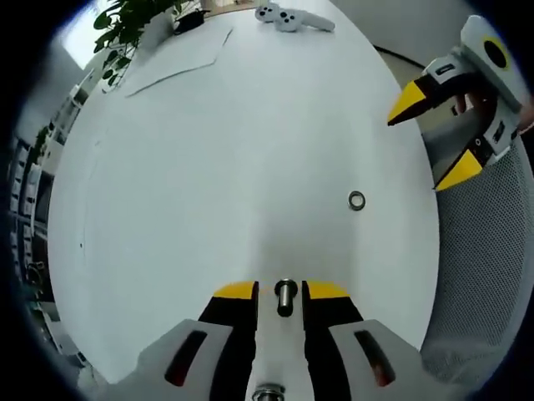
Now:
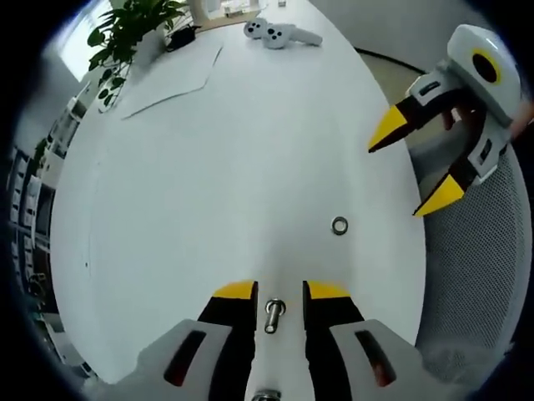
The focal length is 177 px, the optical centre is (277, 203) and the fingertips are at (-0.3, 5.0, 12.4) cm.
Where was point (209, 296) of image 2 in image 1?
[209, 297]
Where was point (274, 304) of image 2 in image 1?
[284, 285]
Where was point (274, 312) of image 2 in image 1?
[286, 292]
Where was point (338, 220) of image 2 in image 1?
[354, 195]
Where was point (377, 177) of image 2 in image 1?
[392, 156]
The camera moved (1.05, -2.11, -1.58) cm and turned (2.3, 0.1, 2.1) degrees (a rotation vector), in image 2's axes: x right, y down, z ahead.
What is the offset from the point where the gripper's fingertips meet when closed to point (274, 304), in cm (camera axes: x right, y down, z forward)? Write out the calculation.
Match in image 1: (284, 285)
Lens distortion: too large to triangulate
Estimated depth ~ 16.3 cm
Right of the camera ~ -0.3 cm
Down from the camera ~ 10.5 cm
From the fingertips = (right, down, depth) - fingertips = (-0.3, 10.5, 16.3) - (-0.3, 5.0, 12.4) = (0.0, 5.5, 3.9) cm
Between the fingers? no
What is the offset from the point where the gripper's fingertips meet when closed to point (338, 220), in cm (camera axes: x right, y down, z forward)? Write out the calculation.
Match in image 1: (354, 195)
Lens distortion: small
With the camera's turn undone = (354, 195) rotated by (-2.3, -0.1, -2.1) degrees = (353, 199)
Parallax in y = 199 - 220 = -21 px
Pixels from centre = 199 - 203 = -4 px
Depth = (focal length * move down - pixels from centre * move ahead) / parallax = (177 * (-2.11) - (-4) * (-1.58)) / (-21) = (-373.47 - 6.32) / (-21) = -379.79 / (-21) = 18.1 cm
Right of the camera ~ 6.5 cm
Down from the camera ~ 1.8 cm
From the fingertips = (right, down, depth) - fingertips = (6.5, 1.8, 18.1) - (-0.3, 5.0, 12.4) = (6.8, -3.2, 5.7) cm
Between the fingers? no
